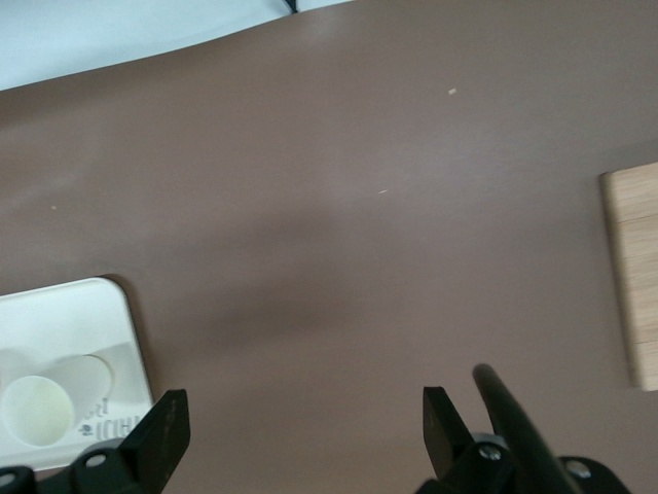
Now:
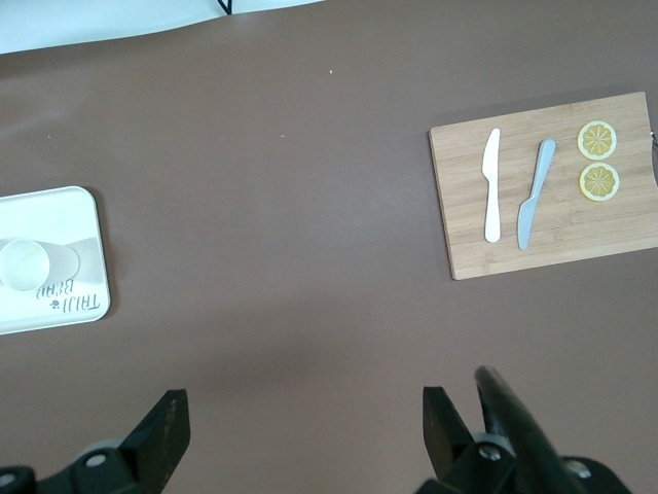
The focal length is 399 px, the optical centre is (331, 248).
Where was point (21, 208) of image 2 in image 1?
[27, 306]
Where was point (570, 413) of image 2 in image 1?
out of view
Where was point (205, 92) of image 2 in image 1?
[266, 132]
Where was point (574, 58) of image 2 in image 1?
out of view
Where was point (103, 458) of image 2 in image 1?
on the gripper
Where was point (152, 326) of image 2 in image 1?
[216, 455]
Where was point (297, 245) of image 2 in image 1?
[410, 346]
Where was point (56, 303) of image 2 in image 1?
[87, 428]
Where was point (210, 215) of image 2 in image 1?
[284, 308]
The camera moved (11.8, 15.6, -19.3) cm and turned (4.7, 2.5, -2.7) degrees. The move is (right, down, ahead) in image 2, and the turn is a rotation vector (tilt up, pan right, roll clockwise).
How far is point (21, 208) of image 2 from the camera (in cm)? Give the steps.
Match in image 1: (27, 306)
Lens distortion: small
Corrected for the turn = (27, 306) rotated by (-4.7, -2.5, 2.7) degrees = (-10, 327)
Shift in y = 327 - 208 = 119 px
Pixels from centre = 327 - 248 = 79 px
Depth = (focal length · move down - pixels from centre · move ahead) / shift = (399 · 15.6 - 79 · (-19.3)) / 119 = (6224.4 - (-1524.7)) / 119 = 7749.1 / 119 = 65.1 cm
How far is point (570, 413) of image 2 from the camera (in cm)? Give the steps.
Match in image 1: out of view, so can't triangulate
Depth ≈ 62.5 cm
